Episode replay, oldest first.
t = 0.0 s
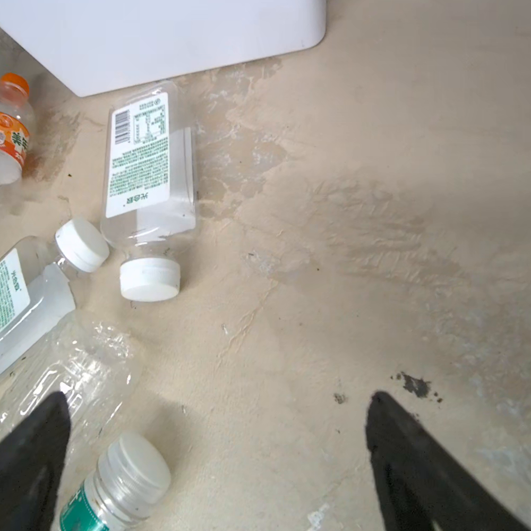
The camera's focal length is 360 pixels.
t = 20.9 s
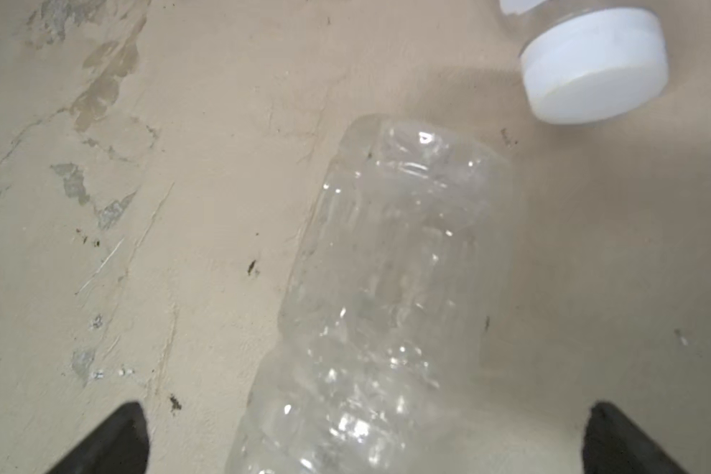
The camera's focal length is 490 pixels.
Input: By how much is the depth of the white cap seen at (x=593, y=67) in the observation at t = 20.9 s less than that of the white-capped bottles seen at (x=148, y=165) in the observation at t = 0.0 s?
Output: 12.5 cm.
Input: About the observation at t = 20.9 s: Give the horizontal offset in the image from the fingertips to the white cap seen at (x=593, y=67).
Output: Right: 6.4 cm.
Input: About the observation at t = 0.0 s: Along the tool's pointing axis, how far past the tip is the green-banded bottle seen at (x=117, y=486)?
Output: 4.8 cm.
